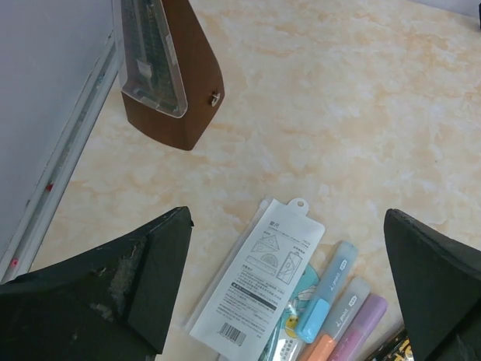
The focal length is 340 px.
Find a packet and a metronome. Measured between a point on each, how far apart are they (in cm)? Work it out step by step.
Packet: at (261, 283), depth ≈ 36.2 cm
Metronome: at (164, 65), depth ≈ 32.5 cm
Gap in the image plane ≈ 24.1 cm
Depth gap = 36.2 - 32.5 = 3.7 cm
Distance = √(gap in the image plane² + depth gap²) = √(24.1² + 3.7²) = 24.4 cm
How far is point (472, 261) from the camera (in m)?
0.086
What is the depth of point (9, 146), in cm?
36.8
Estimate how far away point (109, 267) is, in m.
0.083
